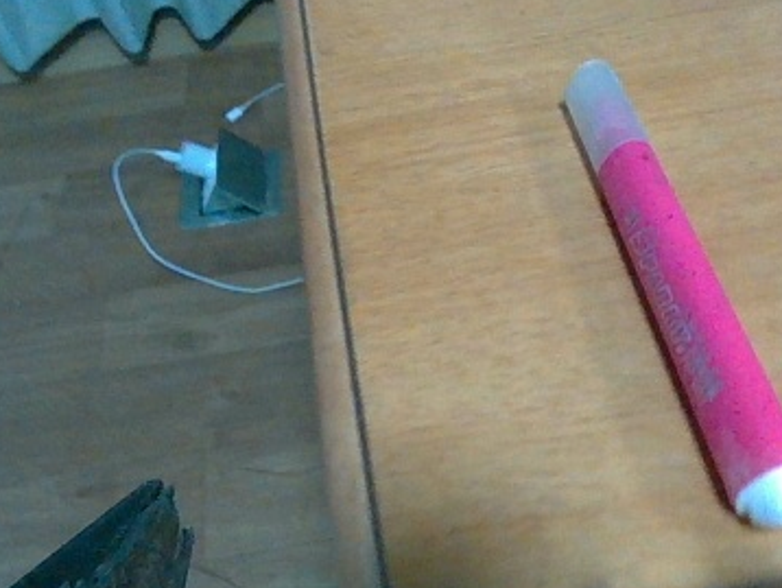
Would you say the pink marker is less than 20 cm from the gripper's fingertips?
Yes.

